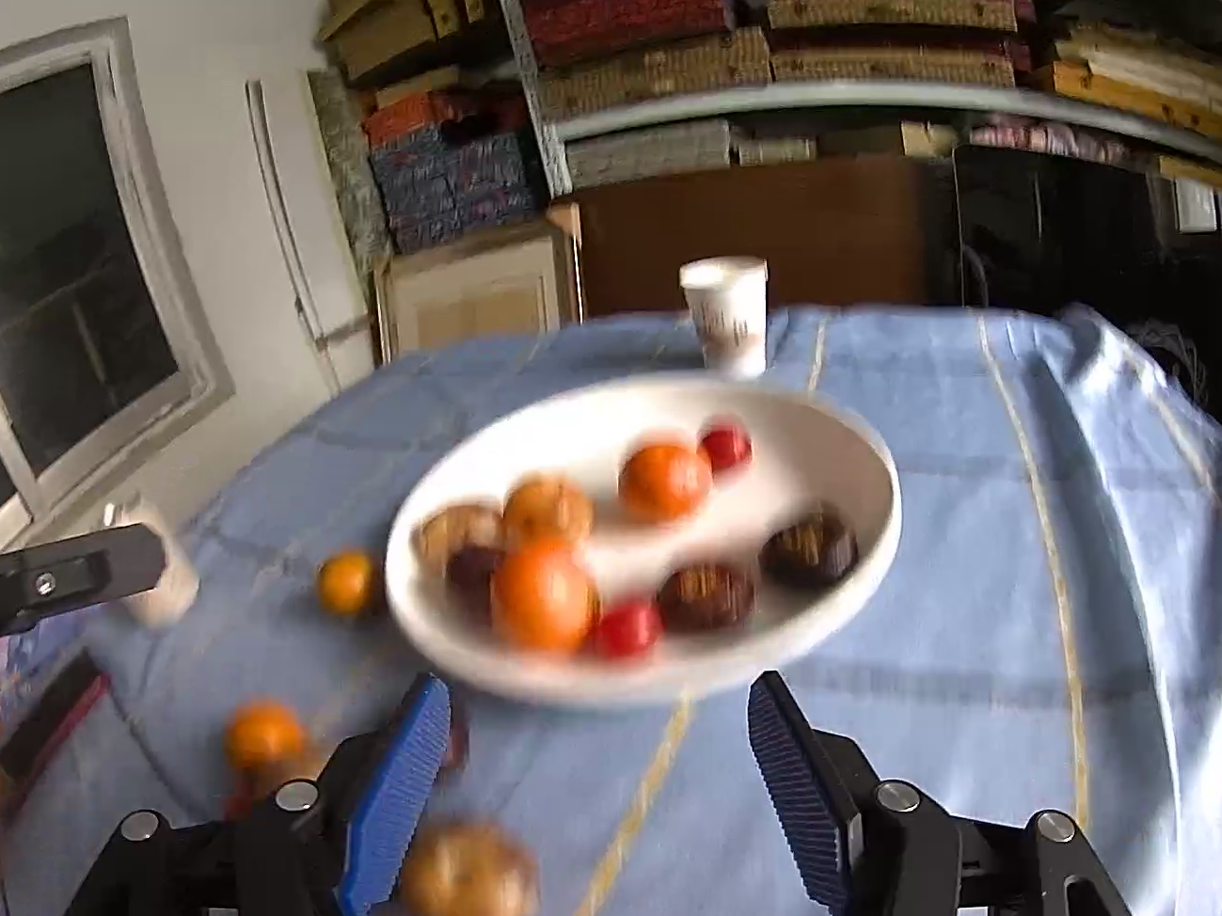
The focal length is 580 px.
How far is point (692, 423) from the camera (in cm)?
36.1
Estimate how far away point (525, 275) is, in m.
1.290
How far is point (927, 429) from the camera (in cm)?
33.3
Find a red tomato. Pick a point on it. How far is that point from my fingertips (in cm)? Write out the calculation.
Where the fingertips would meet: pixel (606, 695), depth ≈ 12.9 cm
Red tomato: pixel (626, 630), depth ≈ 21.4 cm
Ahead = object depth - fingertip depth = 21.4 - 12.9 = 8.5 cm
Right of the fingertips ≈ 0.8 cm
Down from the fingertips ≈ -0.1 cm
Distance = sqrt(ahead^2 + right^2 + down^2) = sqrt(8.5^2 + 0.8^2 + (-0.1)^2) = 8.5 cm
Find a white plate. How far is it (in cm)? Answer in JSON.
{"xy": [814, 451], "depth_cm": 30.2}
